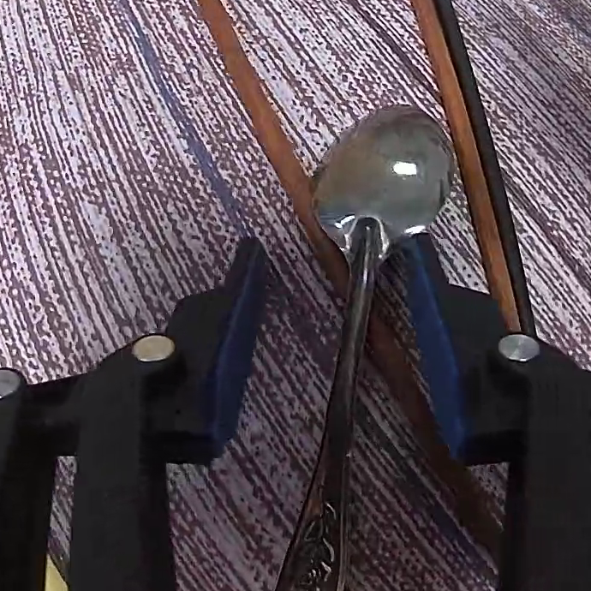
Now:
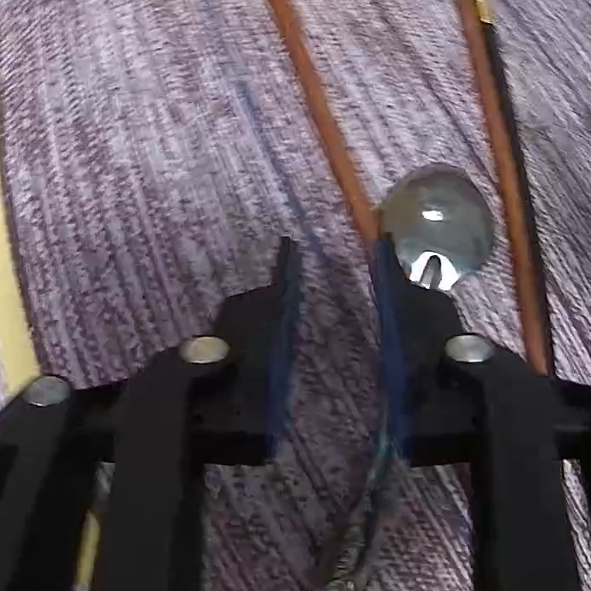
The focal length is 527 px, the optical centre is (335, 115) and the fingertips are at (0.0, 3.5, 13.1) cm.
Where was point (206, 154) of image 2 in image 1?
[105, 115]
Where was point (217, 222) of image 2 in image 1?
[117, 181]
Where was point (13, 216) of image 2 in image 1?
out of view
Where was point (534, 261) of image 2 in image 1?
[490, 171]
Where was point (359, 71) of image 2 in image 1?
[270, 0]
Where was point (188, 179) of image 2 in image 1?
[87, 142]
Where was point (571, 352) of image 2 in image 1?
[551, 275]
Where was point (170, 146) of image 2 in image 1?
[70, 113]
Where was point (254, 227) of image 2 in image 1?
[155, 180]
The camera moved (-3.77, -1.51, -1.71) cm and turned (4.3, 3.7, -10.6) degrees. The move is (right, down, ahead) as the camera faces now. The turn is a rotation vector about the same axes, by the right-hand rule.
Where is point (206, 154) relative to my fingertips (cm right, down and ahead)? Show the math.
Same point in image 1: (105, 115)
Lens distortion: too large to triangulate
Estimated depth ≈ 15.9 cm
Right of the camera = (x − centre x) × depth / focal length = (206 − 335) × 15.9 / 527 = -3.9 cm
Down from the camera = (y − centre y) × depth / focal length = (154 − 115) × 15.9 / 527 = 1.2 cm
Offset = (right, down, depth) − fingertips = (-3.9, 1.2, 15.9) − (0.0, 3.5, 13.1) = (-3.9, -2.3, 2.8) cm
Between the fingers? no
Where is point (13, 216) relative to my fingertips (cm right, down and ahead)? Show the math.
Same point in image 1: out of view, so can't triangulate
Estimated depth ≈ 12.6 cm
Right of the camera ≈ -9.1 cm
Down from the camera ≈ 2.8 cm
Offset = (right, down, depth) − fingertips = (-9.1, 2.8, 12.6) − (0.0, 3.5, 13.1) = (-9.1, -0.7, -0.5) cm
Between the fingers? no
